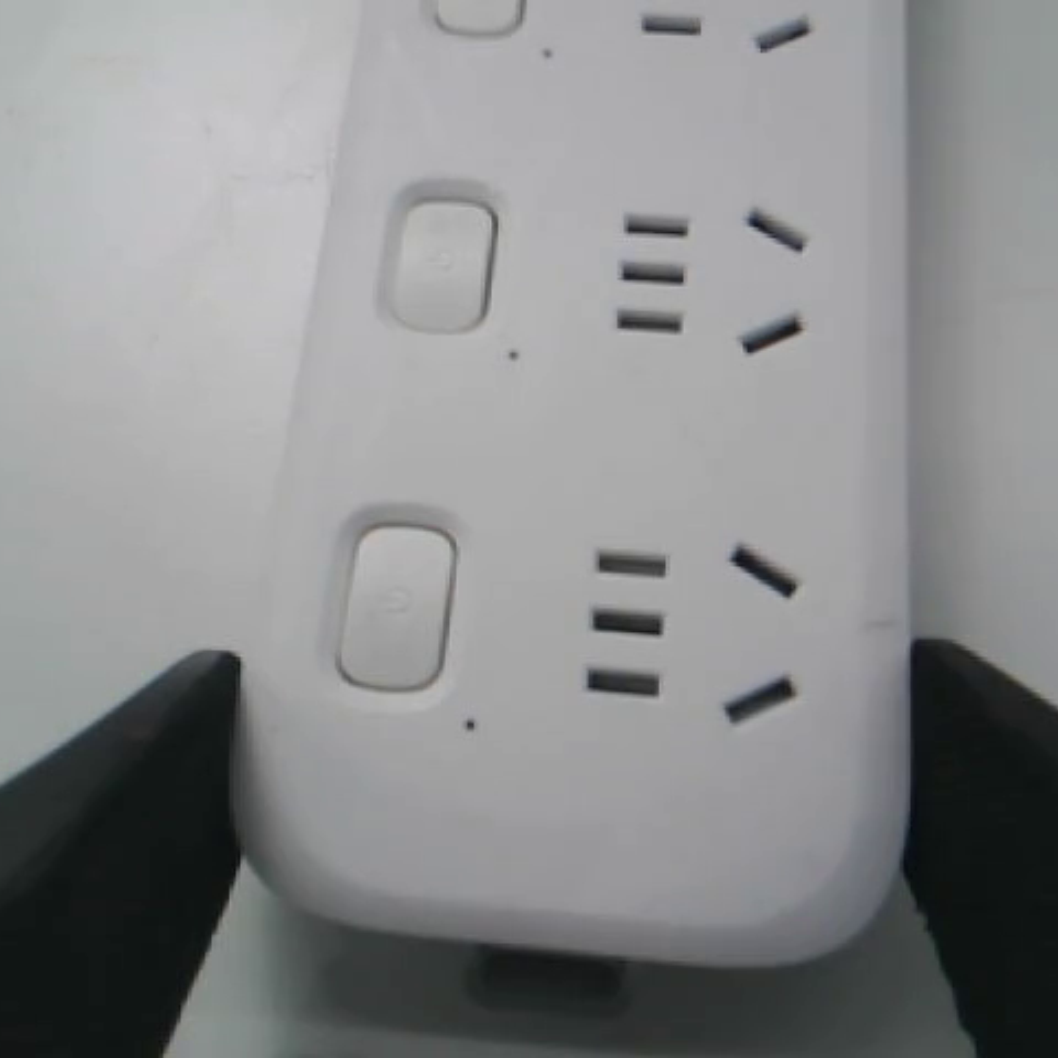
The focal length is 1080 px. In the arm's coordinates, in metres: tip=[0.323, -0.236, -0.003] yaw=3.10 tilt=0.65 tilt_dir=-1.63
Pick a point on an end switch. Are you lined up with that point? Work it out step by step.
End switch: pixel (400, 602)
Where the gripper would land if it went straight down: (572, 774)
Gap right in the image: about -0.018 m
Gap up in the image: about 0.015 m
Image right, in the arm's axes = (cos(yaw), sin(yaw)) = (cos(3.10), sin(3.10)) = (-0.999, 0.042)
Image up, in the arm's axes = (-sin(yaw), cos(yaw)) = (-0.042, -0.999)
Move = gap right * image right + gap up * image up = -0.018 * (-0.999, 0.042) + 0.015 * (-0.042, -0.999) = (0.017, -0.016) m
Target = tip + move = (0.323, -0.236) + (0.017, -0.016) = (0.340, -0.252) m
Length of the move = sqrt(0.017^2 + (-0.016)^2) = 0.023 m
Lined up (within 0.02 m)? 0.023 >= 0.02, so no
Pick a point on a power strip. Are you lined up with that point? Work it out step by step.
Power strip: pixel (587, 441)
Where the gripper would land if it went straight down: (572, 774)
Gap right in the image: about 0.002 m
Gap up in the image: about 0.032 m
Image right, in the arm's axes = (cos(yaw), sin(yaw)) = (cos(3.10), sin(3.10)) = (-0.999, 0.042)
Image up, in the arm's axes = (-sin(yaw), cos(yaw)) = (-0.042, -0.999)
Move = gap right * image right + gap up * image up = 0.002 * (-0.999, 0.042) + 0.032 * (-0.042, -0.999) = (-0.003, -0.032) m
Target = tip + move = (0.323, -0.236) + (-0.003, -0.032) = (0.320, -0.268) m
Length of the move = sqrt((-0.003)^2 + (-0.032)^2) = 0.032 m
Lined up (within 0.02 m)? 0.032 >= 0.02, so no
